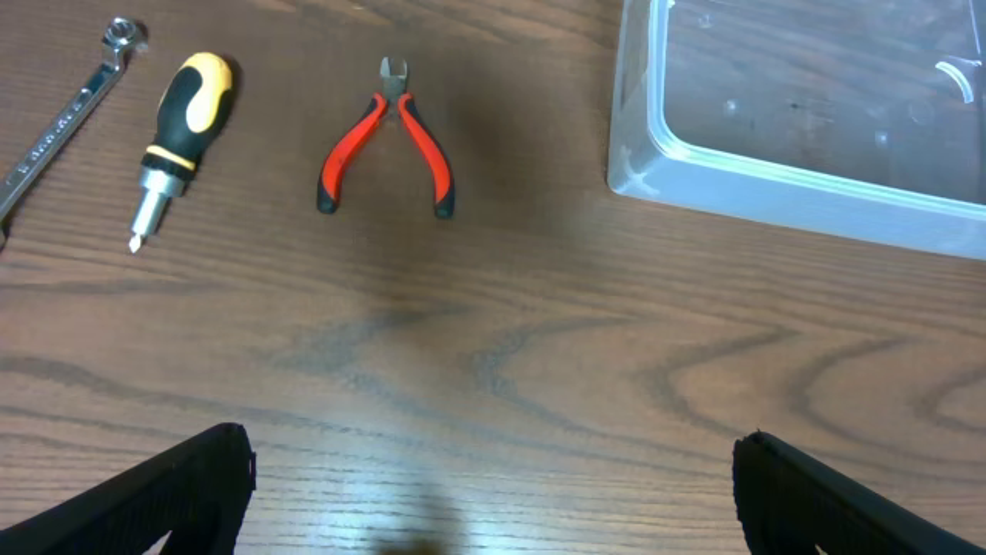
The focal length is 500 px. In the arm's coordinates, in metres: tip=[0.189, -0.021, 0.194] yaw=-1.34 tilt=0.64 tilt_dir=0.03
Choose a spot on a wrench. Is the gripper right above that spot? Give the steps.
Wrench: pixel (125, 39)
Going straight down, the gripper lands at: (444, 394)
Offset right in the image ≈ -0.193 m
Offset up in the image ≈ 0.205 m
Image right, in the arm's axes = (cos(yaw), sin(yaw)) = (cos(-1.34), sin(-1.34)) = (0.229, -0.973)
Image up, in the arm's axes = (-sin(yaw), cos(yaw)) = (0.973, 0.229)
Move = offset right · image right + offset up · image up = -0.193 · (0.229, -0.973) + 0.205 · (0.973, 0.229) = (0.155, 0.235) m
New position = tip + move = (0.189, -0.021) + (0.155, 0.235) = (0.344, 0.214) m
Distance to move = √(0.155² + 0.235²) = 0.282 m
Lined up (within 0.02 m)? 0.282 ≥ 0.02, so no
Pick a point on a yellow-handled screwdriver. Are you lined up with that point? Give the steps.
Yellow-handled screwdriver: pixel (196, 100)
Going straight down, the gripper lands at: (444, 394)
Offset right in the image ≈ -0.143 m
Offset up in the image ≈ 0.160 m
Image right, in the arm's axes = (cos(yaw), sin(yaw)) = (cos(-1.34), sin(-1.34)) = (0.229, -0.973)
Image up, in the arm's axes = (-sin(yaw), cos(yaw)) = (0.973, 0.229)
Move = offset right · image right + offset up · image up = -0.143 · (0.229, -0.973) + 0.160 · (0.973, 0.229) = (0.123, 0.176) m
New position = tip + move = (0.189, -0.021) + (0.123, 0.176) = (0.312, 0.155) m
Distance to move = √(0.123² + 0.176²) = 0.215 m
Lined up (within 0.02 m)? 0.215 ≥ 0.02, so no
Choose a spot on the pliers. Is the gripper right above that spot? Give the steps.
Pliers: pixel (395, 94)
Going straight down, the gripper lands at: (444, 394)
Offset right in the image ≈ -0.036 m
Offset up in the image ≈ 0.186 m
Image right, in the arm's axes = (cos(yaw), sin(yaw)) = (cos(-1.34), sin(-1.34)) = (0.229, -0.973)
Image up, in the arm's axes = (-sin(yaw), cos(yaw)) = (0.973, 0.229)
Move = offset right · image right + offset up · image up = -0.036 · (0.229, -0.973) + 0.186 · (0.973, 0.229) = (0.173, 0.078) m
New position = tip + move = (0.189, -0.021) + (0.173, 0.078) = (0.362, 0.057) m
Distance to move = √(0.173² + 0.078²) = 0.190 m
Lined up (within 0.02 m)? 0.190 ≥ 0.02, so no
